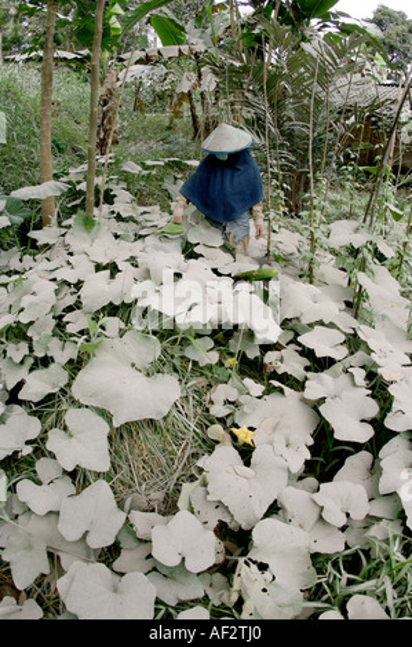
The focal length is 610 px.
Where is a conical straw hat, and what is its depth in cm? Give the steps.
Position in the image: (226, 139)
Endpoints: (201, 145), (250, 136)
Size in pixels = sqrt((250 - 201)^2 + (145 - 136)^2) = 50 px
Actual size ≈ 38.7 cm
Depth = focal length * actual size / size in pixels = 610 * 38.7 / 50 = 472.1 cm
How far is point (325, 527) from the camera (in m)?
3.415
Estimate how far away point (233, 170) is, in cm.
508.7
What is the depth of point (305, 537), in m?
3.308
